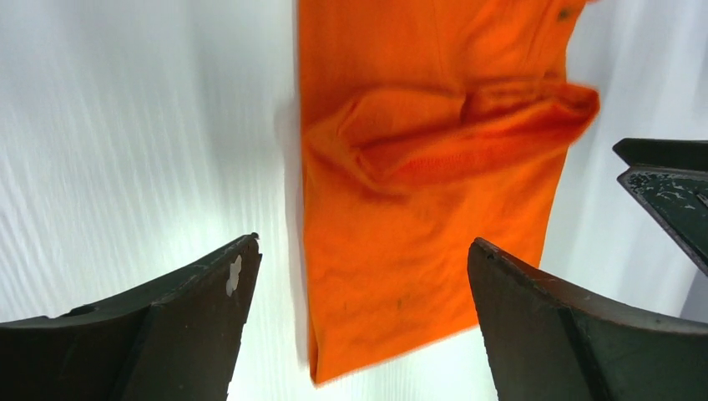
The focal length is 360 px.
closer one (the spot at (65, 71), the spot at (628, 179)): the spot at (65, 71)
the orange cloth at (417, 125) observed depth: 22 cm
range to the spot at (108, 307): 8 cm
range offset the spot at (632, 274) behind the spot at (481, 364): 10 cm
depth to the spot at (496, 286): 12 cm
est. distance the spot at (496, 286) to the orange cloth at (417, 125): 13 cm
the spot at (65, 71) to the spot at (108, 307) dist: 12 cm
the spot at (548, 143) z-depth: 27 cm
